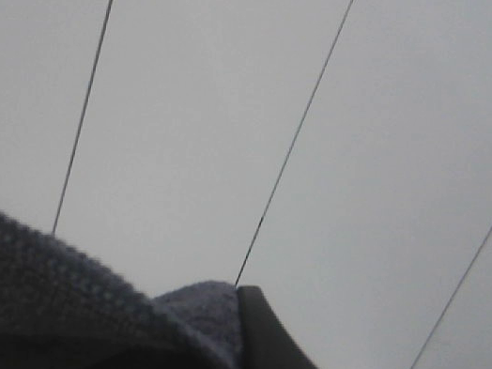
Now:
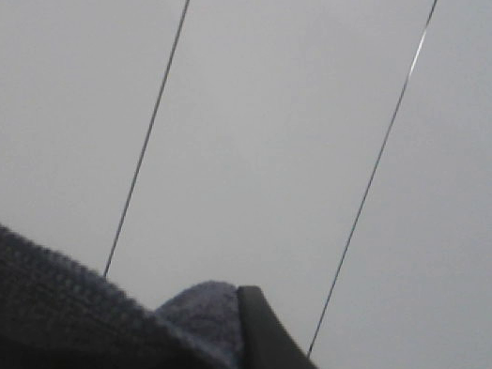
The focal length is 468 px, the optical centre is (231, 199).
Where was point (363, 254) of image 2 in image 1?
[311, 146]
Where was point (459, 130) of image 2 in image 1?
[408, 32]
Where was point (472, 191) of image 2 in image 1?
[412, 91]
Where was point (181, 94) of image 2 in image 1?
out of view
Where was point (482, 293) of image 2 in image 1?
[408, 181]
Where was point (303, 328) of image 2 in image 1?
[255, 207]
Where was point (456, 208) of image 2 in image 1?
[396, 107]
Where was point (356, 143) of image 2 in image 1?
[313, 41]
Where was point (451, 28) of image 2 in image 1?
out of view
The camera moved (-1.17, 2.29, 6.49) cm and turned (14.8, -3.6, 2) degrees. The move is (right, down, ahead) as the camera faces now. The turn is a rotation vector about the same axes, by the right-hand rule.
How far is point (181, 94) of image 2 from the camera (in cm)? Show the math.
Same point in image 1: out of view, so can't triangulate
Depth by eye: about 60.9 cm
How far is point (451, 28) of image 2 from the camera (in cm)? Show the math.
Same point in image 1: out of view, so can't triangulate
Depth by eye: about 58.5 cm
